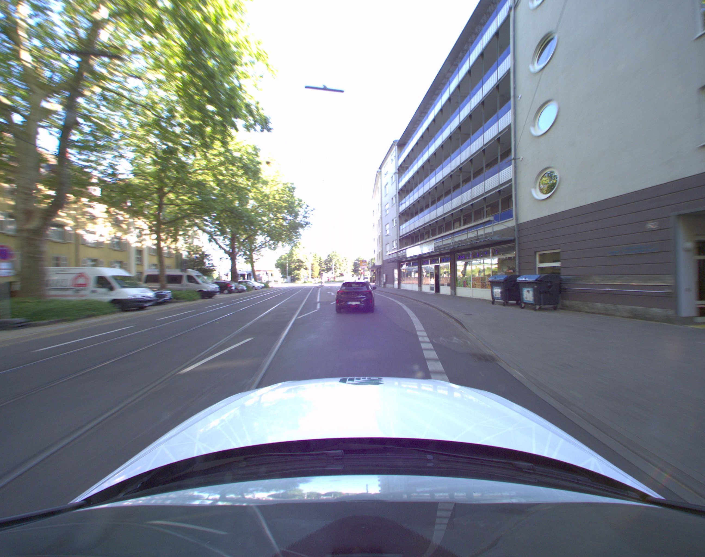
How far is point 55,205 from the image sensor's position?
11.2 m

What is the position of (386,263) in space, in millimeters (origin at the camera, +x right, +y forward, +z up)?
(4105, 37880, 1871)

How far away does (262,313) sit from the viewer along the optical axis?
1204cm

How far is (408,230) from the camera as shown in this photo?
2833cm

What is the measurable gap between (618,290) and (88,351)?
14769 mm

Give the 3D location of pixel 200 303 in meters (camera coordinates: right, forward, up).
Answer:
(-11.57, 19.39, -1.92)

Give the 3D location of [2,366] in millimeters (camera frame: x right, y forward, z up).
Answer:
(-6835, 5075, -1693)

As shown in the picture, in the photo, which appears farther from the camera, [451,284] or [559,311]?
[451,284]

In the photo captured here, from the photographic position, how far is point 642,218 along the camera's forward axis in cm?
785

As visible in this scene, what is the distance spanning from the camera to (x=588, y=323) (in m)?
7.64

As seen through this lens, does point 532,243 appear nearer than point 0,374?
No

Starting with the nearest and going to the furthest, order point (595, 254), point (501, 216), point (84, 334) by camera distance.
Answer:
point (84, 334)
point (595, 254)
point (501, 216)

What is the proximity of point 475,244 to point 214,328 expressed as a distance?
13.6 metres

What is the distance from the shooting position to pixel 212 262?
45.7 m

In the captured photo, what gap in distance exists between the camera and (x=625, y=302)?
835cm

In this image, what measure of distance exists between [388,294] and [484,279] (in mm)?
11200

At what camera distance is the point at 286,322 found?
30.6 ft

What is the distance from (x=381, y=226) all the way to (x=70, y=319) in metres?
34.2

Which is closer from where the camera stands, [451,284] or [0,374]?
[0,374]

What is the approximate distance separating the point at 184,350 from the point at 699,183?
1313 centimetres

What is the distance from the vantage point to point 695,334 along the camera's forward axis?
600 cm

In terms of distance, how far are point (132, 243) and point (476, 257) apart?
130 feet

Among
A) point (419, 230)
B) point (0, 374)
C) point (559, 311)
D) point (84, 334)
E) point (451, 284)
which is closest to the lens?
point (0, 374)
